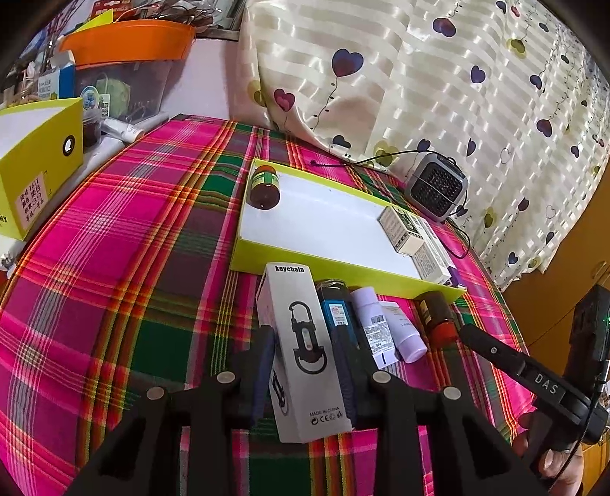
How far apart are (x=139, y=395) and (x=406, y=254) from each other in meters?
0.322

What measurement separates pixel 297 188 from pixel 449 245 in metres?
0.337

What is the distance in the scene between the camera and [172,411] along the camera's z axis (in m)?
0.057

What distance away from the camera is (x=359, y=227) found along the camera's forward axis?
30.4cm

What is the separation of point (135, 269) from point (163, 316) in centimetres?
4.8

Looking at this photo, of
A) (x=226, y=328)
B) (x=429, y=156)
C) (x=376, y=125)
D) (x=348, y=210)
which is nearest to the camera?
(x=226, y=328)

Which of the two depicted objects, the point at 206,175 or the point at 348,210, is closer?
the point at 206,175

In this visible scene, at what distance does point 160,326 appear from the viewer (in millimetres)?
129

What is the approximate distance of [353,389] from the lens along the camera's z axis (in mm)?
71

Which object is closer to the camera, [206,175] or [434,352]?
[434,352]

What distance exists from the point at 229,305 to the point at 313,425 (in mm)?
102

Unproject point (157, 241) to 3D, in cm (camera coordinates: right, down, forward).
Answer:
(-12.5, -0.8, 17.5)

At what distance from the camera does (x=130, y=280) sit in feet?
0.460

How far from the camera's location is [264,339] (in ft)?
0.329

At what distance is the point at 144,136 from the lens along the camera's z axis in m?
0.303

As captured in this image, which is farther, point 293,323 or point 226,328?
point 226,328

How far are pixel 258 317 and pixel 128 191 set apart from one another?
0.655ft

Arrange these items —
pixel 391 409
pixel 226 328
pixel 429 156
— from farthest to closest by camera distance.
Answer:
pixel 429 156
pixel 226 328
pixel 391 409

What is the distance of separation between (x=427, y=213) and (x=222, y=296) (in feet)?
1.562

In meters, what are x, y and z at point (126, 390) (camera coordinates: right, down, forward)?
(-0.104, 0.079, 0.090)

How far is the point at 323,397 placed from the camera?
0.322 feet

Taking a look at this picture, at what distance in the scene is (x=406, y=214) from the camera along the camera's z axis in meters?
0.329

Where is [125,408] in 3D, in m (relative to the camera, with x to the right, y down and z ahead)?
(-0.102, 0.087, 0.081)
